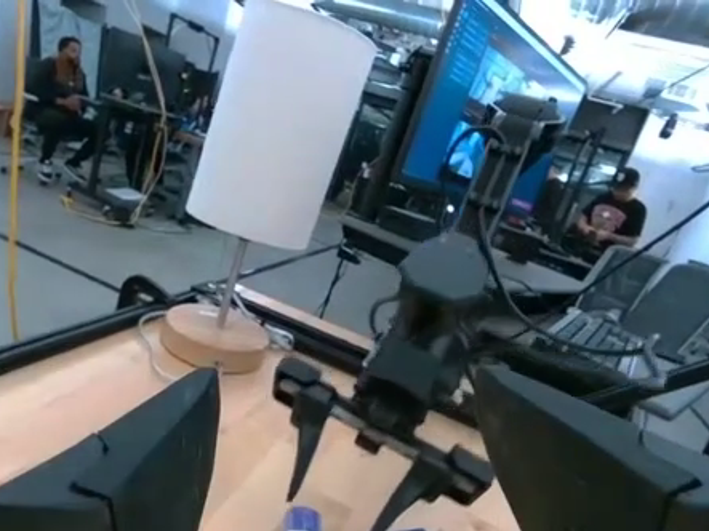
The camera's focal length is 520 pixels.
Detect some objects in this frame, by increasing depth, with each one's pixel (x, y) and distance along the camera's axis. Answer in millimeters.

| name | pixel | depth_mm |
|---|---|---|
| white table lamp | [295, 77] | 541 |
| black computer monitor | [485, 53] | 1101 |
| large monitor | [124, 64] | 4330 |
| black desk | [144, 117] | 4632 |

